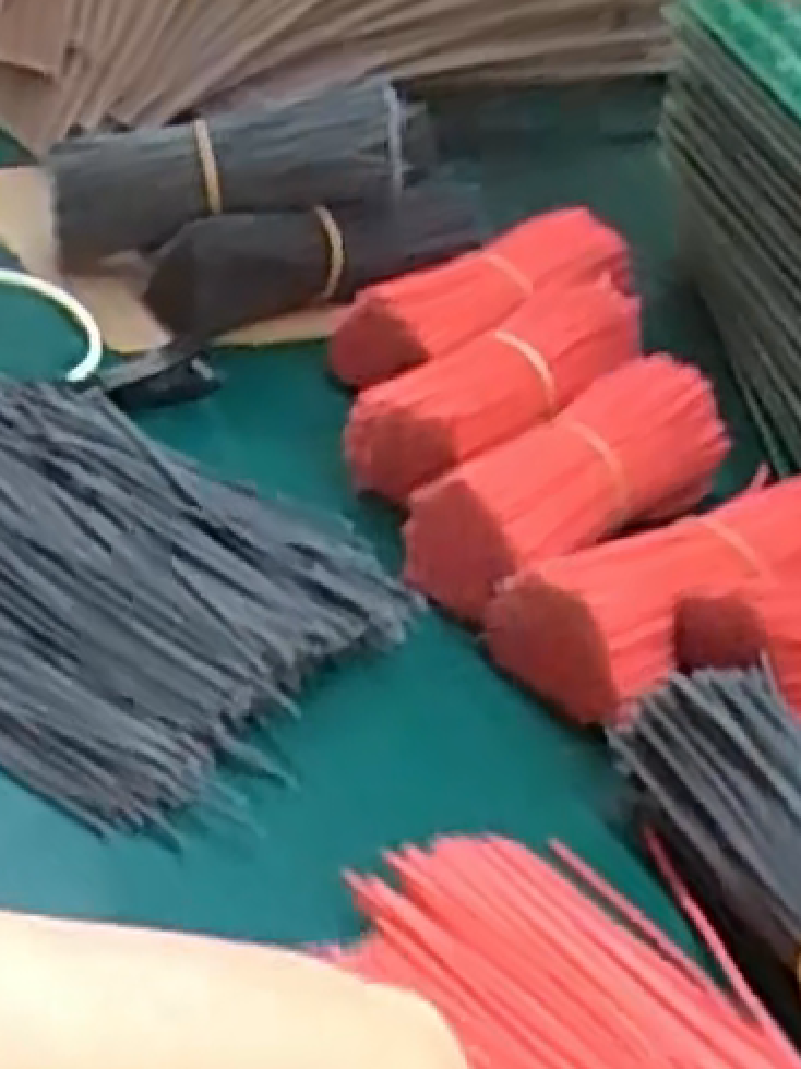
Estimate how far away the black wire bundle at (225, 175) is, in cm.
56.7
